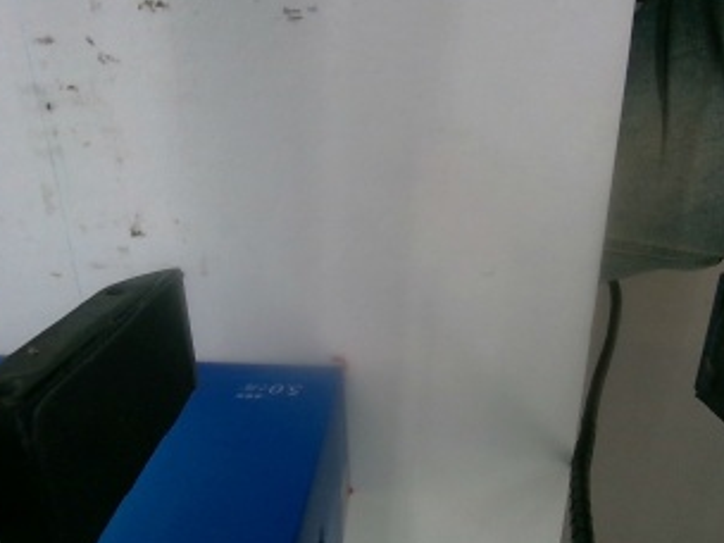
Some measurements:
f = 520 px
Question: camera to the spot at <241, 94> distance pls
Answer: 26.6 cm

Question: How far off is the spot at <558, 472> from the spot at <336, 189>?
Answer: 22.6 cm

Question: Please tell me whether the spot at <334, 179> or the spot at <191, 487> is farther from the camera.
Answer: the spot at <334, 179>

